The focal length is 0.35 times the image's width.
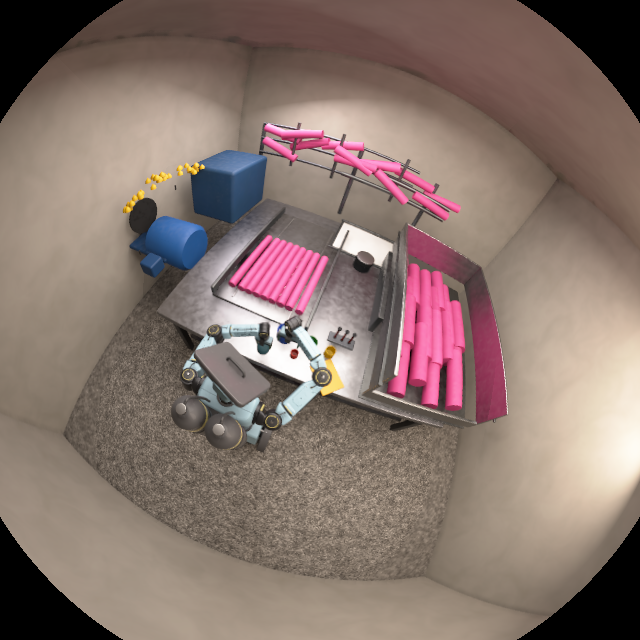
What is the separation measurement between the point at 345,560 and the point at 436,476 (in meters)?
1.444

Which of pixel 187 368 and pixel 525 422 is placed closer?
pixel 187 368

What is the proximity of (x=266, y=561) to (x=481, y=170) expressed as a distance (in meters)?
5.120

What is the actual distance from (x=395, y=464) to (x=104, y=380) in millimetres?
3443

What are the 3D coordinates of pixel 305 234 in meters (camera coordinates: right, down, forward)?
(-0.161, -0.951, 2.395)

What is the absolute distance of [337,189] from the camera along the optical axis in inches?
119.39

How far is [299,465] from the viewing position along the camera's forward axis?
6.164ft

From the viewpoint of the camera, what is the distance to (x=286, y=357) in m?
1.620

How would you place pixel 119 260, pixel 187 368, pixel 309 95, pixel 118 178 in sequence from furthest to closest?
pixel 309 95 > pixel 119 260 > pixel 118 178 > pixel 187 368

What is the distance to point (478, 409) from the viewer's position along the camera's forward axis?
4.938 ft

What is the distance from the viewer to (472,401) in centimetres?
242.1

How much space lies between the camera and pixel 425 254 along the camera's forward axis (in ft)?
7.774

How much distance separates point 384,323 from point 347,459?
1.451 meters

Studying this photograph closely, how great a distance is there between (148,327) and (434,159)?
421.0 cm

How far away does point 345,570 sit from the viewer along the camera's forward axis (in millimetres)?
1271

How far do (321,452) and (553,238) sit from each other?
12.339 ft

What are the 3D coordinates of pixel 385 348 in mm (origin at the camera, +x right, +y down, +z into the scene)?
(420, 183, 1405)

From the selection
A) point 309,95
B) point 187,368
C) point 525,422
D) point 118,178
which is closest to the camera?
point 187,368

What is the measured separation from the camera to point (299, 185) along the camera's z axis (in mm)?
3139

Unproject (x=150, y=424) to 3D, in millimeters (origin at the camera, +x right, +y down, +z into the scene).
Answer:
(-1716, 1058, 1670)

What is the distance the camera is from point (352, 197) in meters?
3.069

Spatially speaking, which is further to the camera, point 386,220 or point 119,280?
point 386,220
